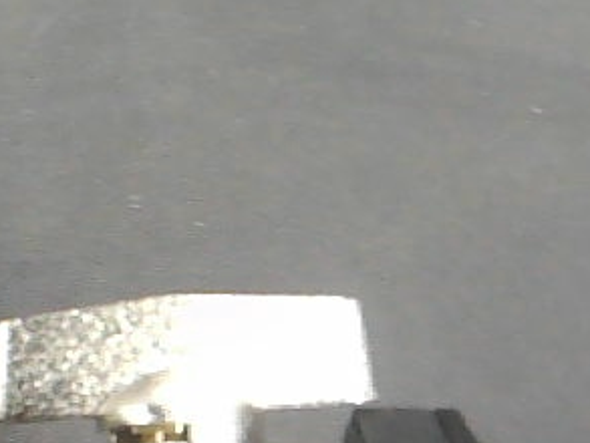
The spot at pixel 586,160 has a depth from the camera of 0.568 m.
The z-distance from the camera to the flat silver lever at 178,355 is 0.128 m.
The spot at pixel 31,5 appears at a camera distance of 0.602 m.
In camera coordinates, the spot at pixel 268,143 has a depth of 0.557 m.
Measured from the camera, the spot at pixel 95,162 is 0.541 m away.
